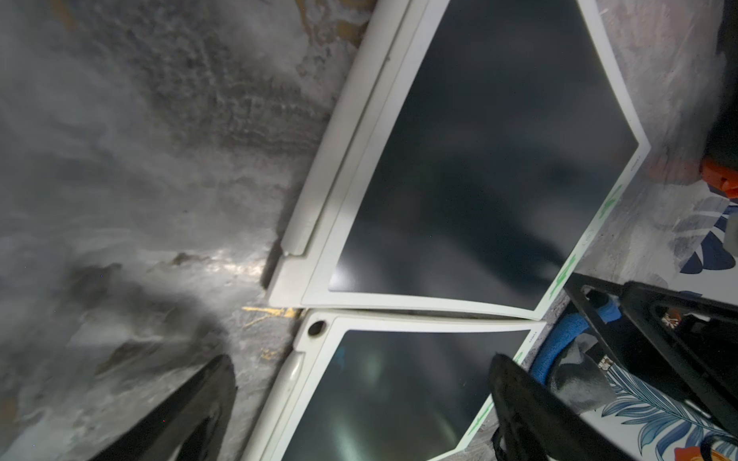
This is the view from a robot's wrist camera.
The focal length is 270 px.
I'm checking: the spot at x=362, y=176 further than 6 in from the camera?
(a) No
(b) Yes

a

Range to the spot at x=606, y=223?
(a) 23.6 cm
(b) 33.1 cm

a

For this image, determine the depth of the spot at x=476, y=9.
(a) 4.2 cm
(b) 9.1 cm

b

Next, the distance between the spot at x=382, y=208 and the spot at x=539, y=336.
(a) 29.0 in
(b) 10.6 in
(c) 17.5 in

b

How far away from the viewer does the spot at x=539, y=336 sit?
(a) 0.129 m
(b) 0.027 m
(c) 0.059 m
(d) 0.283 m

d

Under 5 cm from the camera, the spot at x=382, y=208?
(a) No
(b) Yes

a

